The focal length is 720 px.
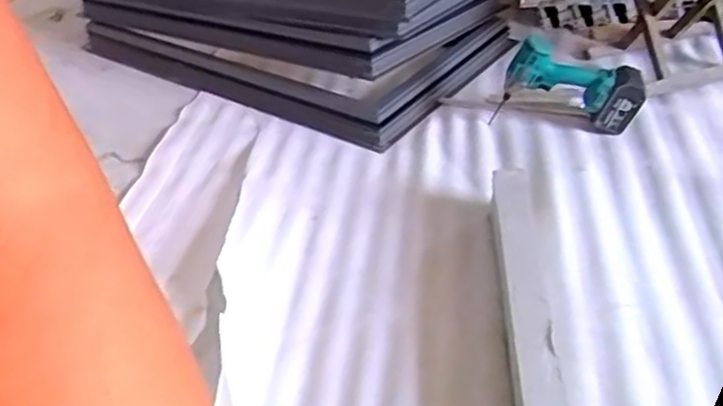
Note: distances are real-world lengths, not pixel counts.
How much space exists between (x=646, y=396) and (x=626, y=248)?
45.2cm

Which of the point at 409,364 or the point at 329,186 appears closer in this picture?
the point at 409,364

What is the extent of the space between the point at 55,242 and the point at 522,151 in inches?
54.88

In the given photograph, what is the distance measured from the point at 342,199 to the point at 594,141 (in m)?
0.52

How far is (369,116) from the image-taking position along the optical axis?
1520mm

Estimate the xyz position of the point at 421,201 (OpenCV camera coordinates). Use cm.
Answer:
(11.2, -0.3, 133.6)

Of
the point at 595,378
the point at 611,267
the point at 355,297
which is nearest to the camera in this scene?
the point at 595,378

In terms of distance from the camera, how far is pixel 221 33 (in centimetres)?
175.1

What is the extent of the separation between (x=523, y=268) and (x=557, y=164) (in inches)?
17.62

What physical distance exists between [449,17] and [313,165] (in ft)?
1.89

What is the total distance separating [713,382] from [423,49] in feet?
2.99

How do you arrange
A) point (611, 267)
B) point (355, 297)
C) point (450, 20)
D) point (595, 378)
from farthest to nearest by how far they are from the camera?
point (450, 20), point (611, 267), point (355, 297), point (595, 378)

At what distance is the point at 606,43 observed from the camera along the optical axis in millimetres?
1755

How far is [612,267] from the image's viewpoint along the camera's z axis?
133.6 cm

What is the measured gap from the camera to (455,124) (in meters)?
1.57

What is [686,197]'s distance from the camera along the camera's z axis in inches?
50.18

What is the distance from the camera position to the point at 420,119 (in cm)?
162.2

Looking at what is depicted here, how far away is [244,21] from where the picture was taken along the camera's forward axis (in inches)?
66.91

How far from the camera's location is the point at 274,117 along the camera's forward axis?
5.533 ft

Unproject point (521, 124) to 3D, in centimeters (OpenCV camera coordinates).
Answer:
(33.8, -16.6, 152.1)

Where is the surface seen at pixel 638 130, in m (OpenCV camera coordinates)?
(0.553, -0.145, 1.437)

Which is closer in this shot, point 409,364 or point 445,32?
point 409,364

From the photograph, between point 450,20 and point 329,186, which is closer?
point 329,186
